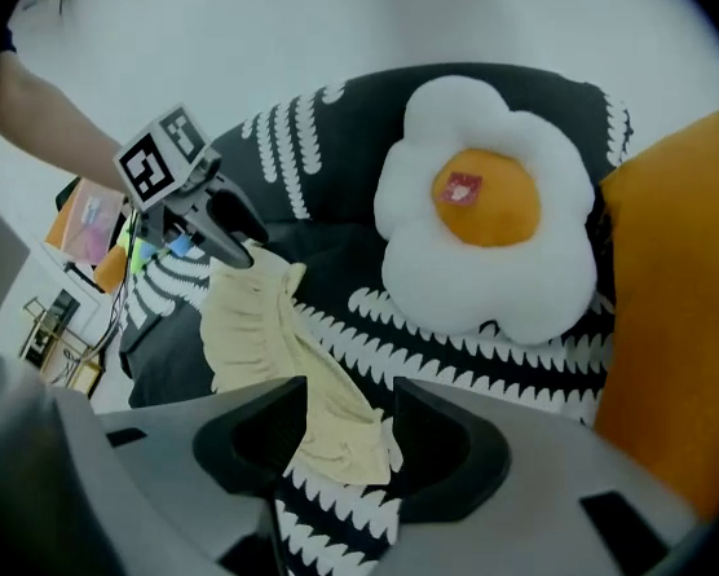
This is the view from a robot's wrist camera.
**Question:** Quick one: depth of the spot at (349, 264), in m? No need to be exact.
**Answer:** That's 0.30 m.

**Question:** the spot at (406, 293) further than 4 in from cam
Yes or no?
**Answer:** Yes

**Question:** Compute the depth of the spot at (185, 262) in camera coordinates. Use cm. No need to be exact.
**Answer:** I'd say 47 cm.

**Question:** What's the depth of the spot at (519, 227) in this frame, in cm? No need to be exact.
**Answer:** Roughly 17 cm.

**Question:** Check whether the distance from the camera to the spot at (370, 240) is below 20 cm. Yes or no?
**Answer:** No

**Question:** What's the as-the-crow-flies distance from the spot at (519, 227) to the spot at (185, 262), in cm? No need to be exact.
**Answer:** My estimate is 76 cm.

